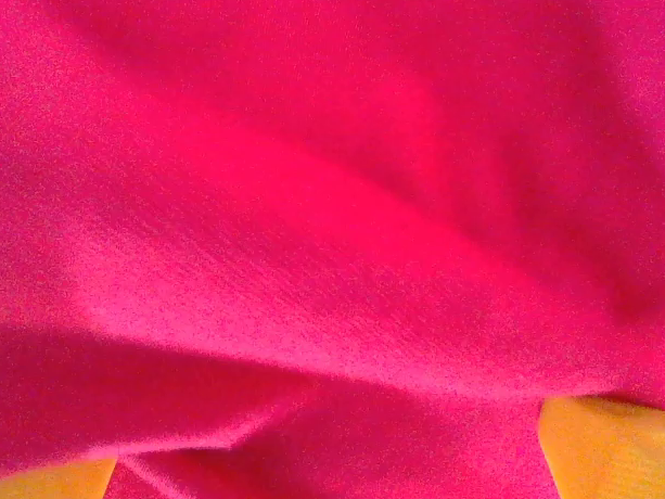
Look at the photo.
Operator: Of the point at (444, 447) and the point at (650, 451), which has the smaller depth? Answer in a sentence.
Robot: The point at (650, 451) is closest.
Operator: Camera distance of the point at (24, 7)? Report lengths in millimetres. Tell me briefly.
Robot: Close to 66 millimeters.
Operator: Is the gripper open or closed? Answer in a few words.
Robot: Open, with its fingertips apart.
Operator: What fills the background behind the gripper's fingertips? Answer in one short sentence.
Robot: Pinkish-red fabric fills the background.
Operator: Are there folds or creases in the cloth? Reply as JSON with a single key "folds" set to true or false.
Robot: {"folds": true}
Operator: how far away is the spot at (332, 261) from the camera in this shot
Report lengths in millimetres. Tell me briefly.
Robot: Estimated at 73 millimeters.
Operator: How far is the point at (536, 58) from where the picture was taken? Report lengths in millimetres. Tell me briefly.
Robot: 81 millimeters.
